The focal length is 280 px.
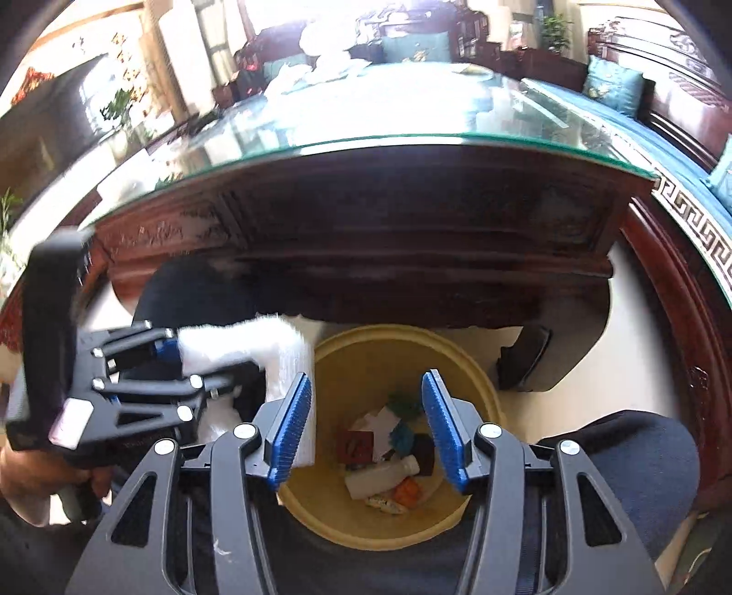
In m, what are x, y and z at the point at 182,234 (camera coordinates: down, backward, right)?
(-0.110, -0.353, -0.276)

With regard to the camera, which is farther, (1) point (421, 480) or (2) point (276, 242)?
(1) point (421, 480)

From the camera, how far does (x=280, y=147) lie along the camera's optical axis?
227mm

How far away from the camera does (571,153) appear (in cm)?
16.3

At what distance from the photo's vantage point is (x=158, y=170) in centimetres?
34.7

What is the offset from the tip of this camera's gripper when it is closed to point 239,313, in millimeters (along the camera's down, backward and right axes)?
(-30, -150, -134)

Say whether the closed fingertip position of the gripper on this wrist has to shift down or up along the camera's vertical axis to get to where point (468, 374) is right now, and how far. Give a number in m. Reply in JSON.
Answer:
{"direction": "down", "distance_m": 0.048}

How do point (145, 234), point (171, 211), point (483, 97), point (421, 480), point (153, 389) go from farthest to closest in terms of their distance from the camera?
point (421, 480)
point (145, 234)
point (171, 211)
point (483, 97)
point (153, 389)

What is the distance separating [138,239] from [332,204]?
38.4cm

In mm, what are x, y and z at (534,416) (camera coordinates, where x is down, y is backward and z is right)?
(228, -474, 354)

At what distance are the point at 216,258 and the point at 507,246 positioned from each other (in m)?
0.389

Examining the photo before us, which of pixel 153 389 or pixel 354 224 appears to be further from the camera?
pixel 354 224

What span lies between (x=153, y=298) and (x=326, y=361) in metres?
0.242

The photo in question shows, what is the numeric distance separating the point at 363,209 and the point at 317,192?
0.170 ft

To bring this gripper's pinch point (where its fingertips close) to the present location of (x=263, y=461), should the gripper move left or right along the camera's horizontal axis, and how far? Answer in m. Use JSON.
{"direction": "left", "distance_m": 0.029}

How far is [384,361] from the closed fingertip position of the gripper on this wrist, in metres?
0.292

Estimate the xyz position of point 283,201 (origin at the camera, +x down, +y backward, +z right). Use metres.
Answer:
(-0.116, -0.286, -0.089)

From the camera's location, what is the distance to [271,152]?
0.226 meters

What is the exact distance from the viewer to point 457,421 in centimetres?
8.1

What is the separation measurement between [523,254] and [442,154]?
0.153 metres

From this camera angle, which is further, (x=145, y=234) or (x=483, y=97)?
(x=145, y=234)

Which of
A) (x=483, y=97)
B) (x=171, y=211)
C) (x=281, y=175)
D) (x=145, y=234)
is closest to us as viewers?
(x=281, y=175)

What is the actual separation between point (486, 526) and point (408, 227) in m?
0.283

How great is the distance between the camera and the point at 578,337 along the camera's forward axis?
0.325 meters

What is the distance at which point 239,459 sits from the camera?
6.1 cm

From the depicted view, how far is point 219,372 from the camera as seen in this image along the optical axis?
14.7 cm

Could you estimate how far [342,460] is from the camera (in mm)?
483
